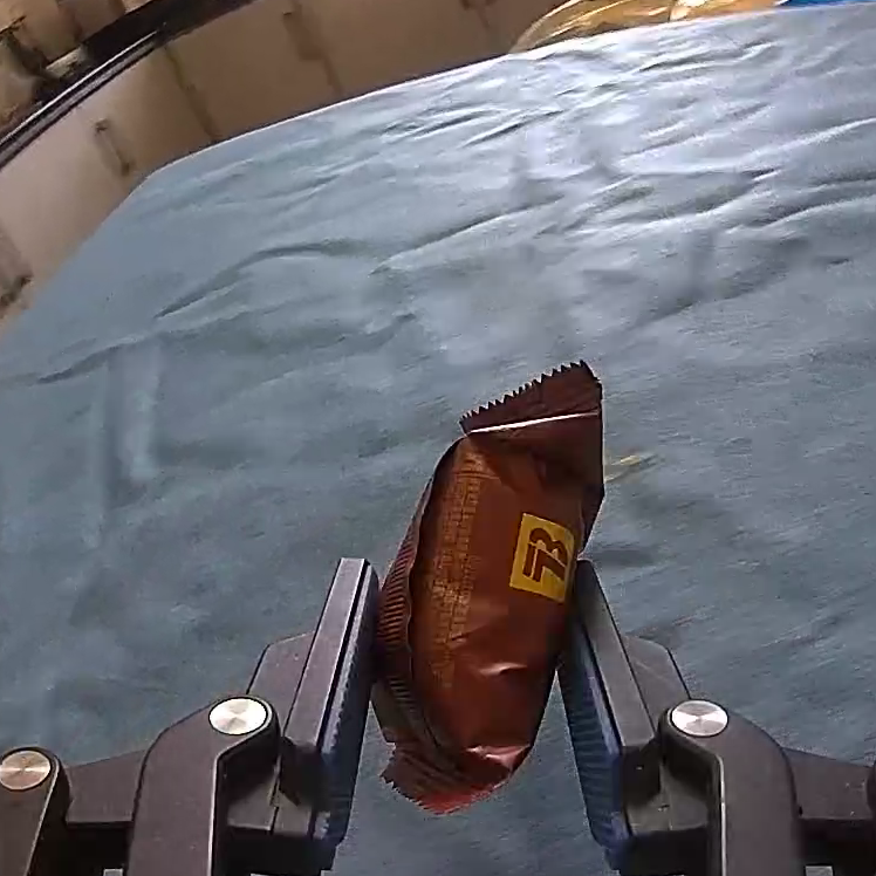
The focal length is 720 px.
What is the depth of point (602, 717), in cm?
7.9
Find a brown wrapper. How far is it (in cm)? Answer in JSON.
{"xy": [484, 604], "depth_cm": 9.9}
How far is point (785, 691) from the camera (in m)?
0.126
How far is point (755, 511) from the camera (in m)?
0.160
